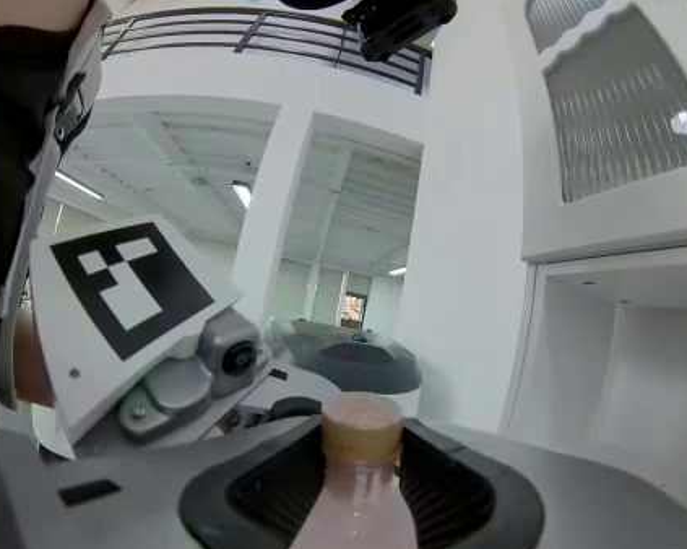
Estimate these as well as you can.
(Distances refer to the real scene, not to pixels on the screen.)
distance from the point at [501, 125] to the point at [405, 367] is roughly 0.98 m
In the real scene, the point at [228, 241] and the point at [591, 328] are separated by 5.75 m, point to point.
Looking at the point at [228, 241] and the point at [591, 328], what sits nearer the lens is the point at [591, 328].
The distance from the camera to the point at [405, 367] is 0.66 m.
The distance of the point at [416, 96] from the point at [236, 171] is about 2.29 m.
